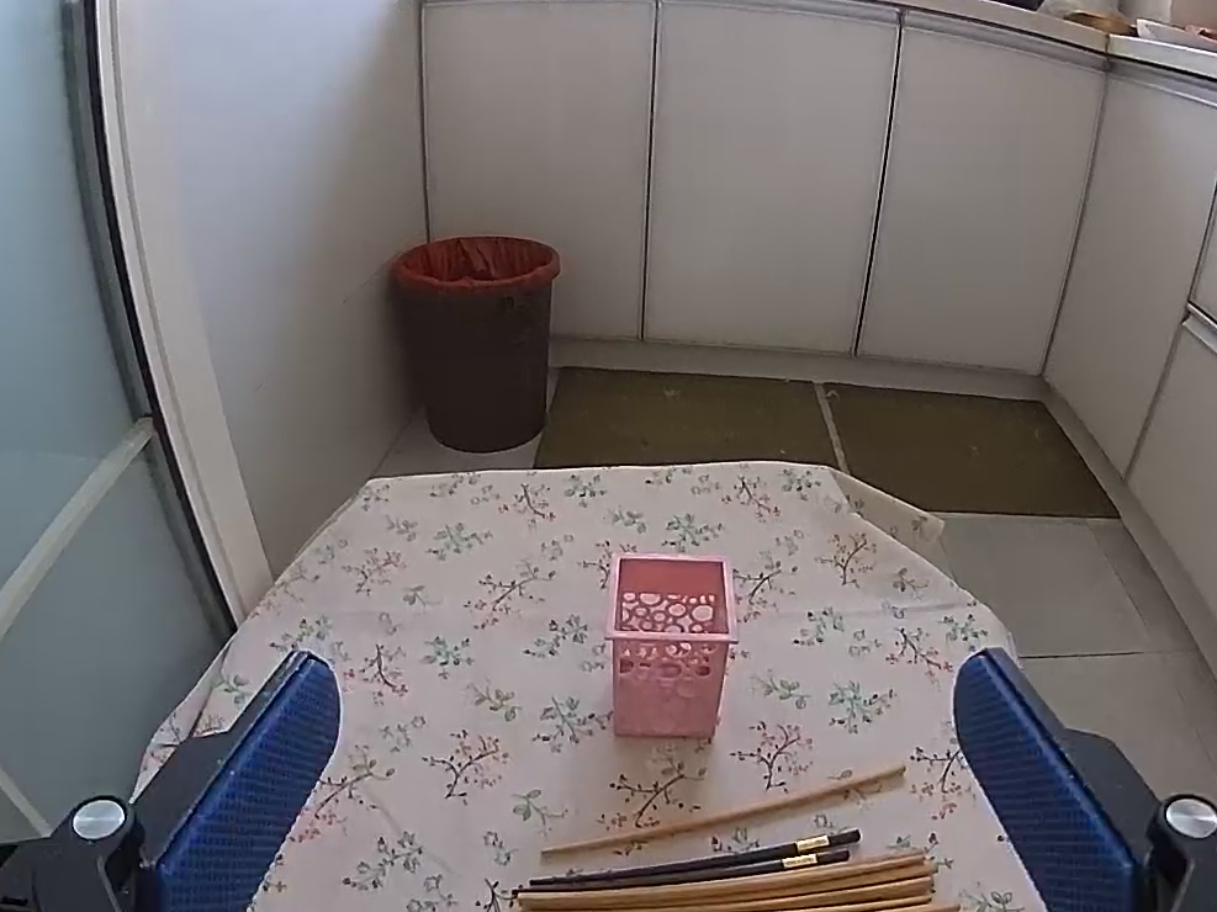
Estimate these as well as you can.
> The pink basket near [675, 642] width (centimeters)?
6.8 cm
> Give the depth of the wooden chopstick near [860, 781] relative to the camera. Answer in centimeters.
44.8 cm
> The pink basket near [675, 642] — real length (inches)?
4.7 in
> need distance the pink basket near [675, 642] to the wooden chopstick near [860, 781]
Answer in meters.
0.163 m
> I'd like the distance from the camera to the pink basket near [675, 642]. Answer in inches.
16.8 in
